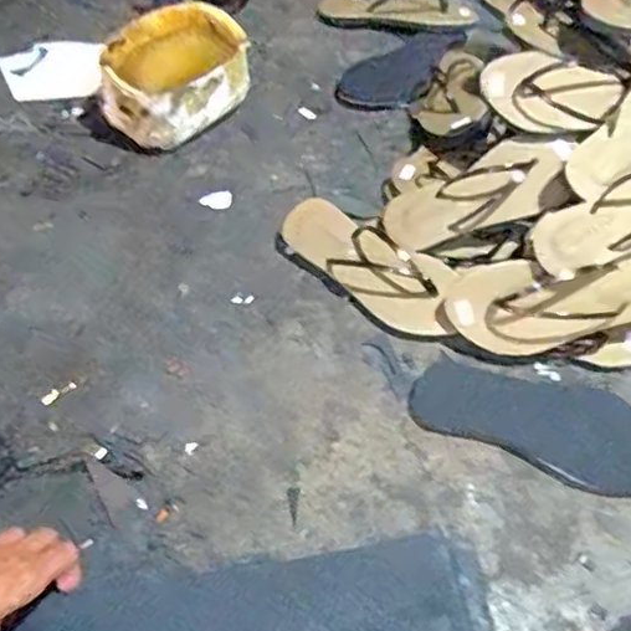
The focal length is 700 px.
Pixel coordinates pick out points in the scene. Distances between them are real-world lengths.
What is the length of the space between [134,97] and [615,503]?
70.2 cm

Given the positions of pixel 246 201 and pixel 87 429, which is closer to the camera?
pixel 87 429

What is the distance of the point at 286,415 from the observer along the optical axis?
27.50 inches

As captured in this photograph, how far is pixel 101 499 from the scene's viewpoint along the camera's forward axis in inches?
24.71

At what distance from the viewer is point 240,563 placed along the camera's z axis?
59.7 centimetres

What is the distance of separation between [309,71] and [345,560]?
2.481 feet

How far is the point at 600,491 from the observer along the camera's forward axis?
0.646 m

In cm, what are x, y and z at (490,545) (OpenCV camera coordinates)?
(16.1, 21.3, 61.4)

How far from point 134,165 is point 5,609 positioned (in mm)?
589

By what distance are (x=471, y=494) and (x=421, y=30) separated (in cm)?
77.5

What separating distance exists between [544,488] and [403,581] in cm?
17.3

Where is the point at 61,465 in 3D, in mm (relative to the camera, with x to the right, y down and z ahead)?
(-229, 137, 651)

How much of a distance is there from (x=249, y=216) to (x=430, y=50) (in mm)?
446

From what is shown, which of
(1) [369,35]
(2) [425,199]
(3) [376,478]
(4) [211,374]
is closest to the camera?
(3) [376,478]

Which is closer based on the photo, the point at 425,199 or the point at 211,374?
the point at 211,374

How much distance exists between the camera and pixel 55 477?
0.641 meters

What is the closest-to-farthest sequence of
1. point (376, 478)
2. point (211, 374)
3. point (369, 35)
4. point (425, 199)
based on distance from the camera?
point (376, 478)
point (211, 374)
point (425, 199)
point (369, 35)

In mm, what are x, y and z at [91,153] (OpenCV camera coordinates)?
(-275, -198, 931)

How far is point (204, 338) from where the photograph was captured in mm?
756

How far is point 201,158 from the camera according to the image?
937 mm

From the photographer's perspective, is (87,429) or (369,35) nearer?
(87,429)

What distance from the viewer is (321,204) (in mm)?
857

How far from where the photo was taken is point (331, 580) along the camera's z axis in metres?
0.587
